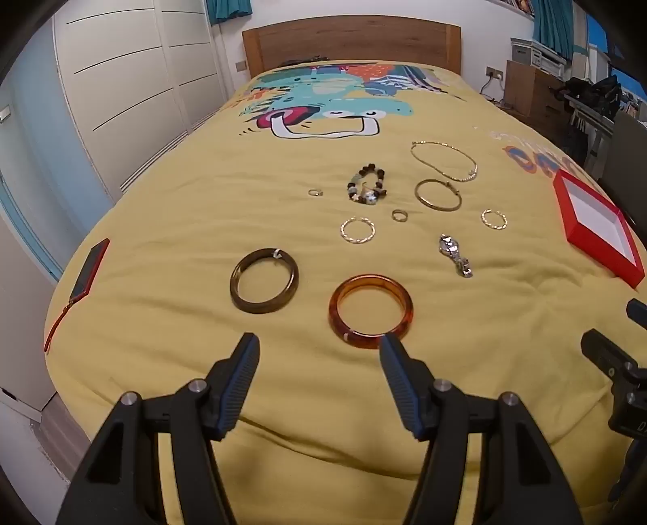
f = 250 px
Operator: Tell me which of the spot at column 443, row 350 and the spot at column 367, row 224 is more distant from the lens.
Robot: The spot at column 367, row 224.
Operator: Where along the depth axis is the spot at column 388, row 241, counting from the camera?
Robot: 0.267 meters.
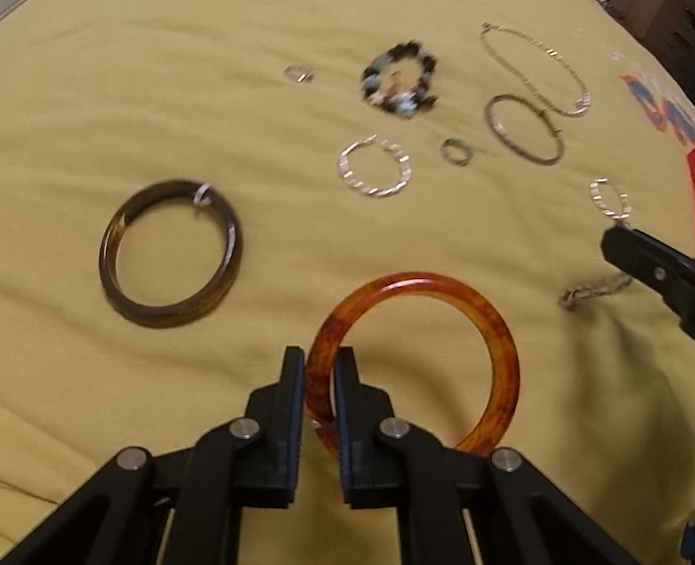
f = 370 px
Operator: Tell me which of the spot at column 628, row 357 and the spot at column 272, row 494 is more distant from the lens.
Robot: The spot at column 628, row 357.
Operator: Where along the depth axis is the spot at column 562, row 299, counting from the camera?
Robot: 0.182 meters.
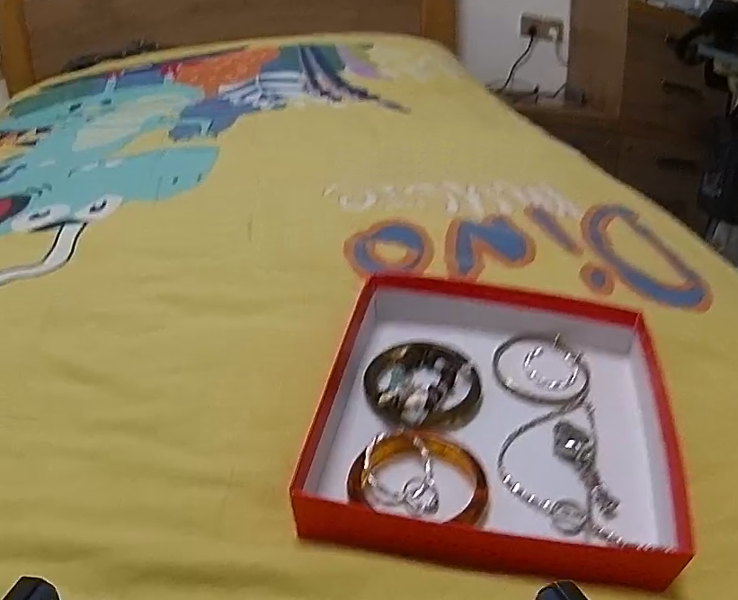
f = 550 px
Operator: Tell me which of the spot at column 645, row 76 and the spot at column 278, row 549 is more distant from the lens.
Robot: The spot at column 645, row 76.
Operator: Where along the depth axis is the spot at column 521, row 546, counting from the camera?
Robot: 0.227 meters.
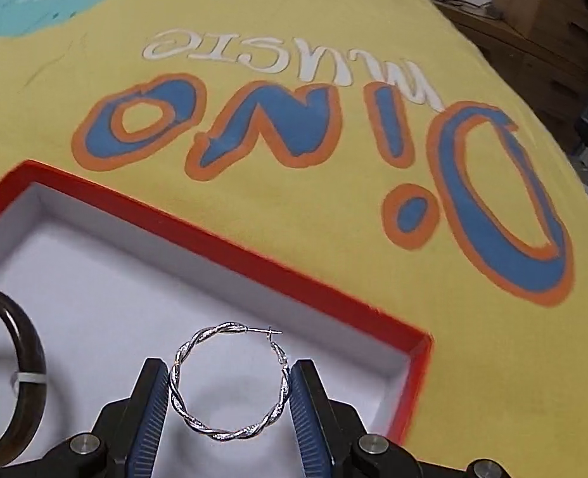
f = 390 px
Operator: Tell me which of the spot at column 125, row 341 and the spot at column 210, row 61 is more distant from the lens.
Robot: The spot at column 210, row 61.
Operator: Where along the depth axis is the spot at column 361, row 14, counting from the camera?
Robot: 0.514 meters.
